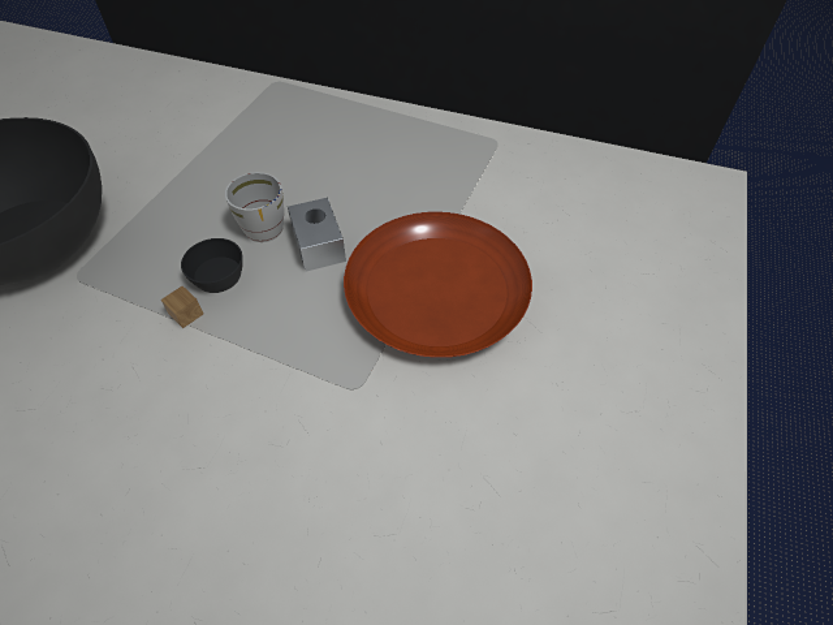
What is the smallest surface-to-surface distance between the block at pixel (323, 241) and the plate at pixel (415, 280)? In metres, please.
0.01 meters

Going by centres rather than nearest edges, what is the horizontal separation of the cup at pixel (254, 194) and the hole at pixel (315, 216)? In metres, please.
0.06 meters

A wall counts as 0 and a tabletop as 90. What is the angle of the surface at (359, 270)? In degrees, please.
56 degrees

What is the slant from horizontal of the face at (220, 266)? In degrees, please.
0 degrees

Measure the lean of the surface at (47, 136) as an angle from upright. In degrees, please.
9 degrees

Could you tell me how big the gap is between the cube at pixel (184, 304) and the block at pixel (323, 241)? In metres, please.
0.10 meters

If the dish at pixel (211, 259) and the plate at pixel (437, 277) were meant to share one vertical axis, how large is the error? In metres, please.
0.22 meters

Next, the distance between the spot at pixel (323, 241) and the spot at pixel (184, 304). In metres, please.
0.14 meters

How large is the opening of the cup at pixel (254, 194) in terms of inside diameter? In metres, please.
0.05 meters

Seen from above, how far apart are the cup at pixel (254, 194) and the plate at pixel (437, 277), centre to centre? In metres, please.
0.20 meters

